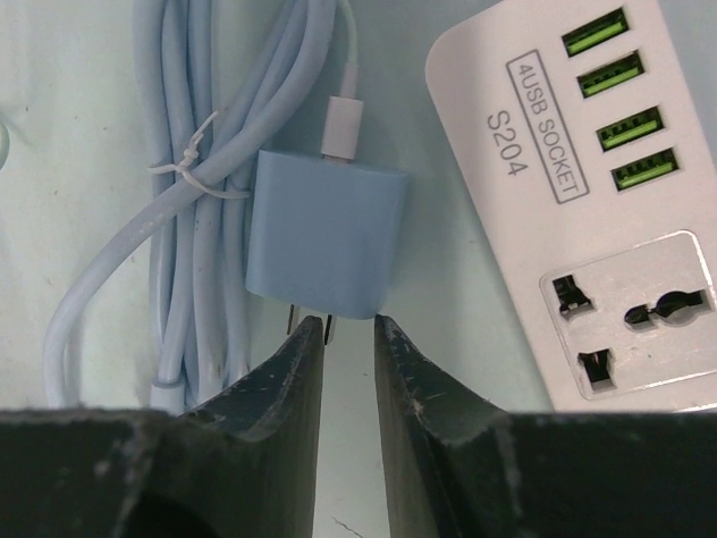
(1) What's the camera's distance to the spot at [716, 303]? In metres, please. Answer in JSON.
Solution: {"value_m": 0.107}
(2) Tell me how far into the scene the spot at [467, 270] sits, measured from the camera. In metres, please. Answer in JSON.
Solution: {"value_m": 0.150}
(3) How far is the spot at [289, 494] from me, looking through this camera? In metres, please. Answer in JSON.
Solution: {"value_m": 0.070}
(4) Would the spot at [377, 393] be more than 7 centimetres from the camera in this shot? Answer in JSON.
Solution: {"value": true}
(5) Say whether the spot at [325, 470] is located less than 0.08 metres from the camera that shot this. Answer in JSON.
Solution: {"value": false}
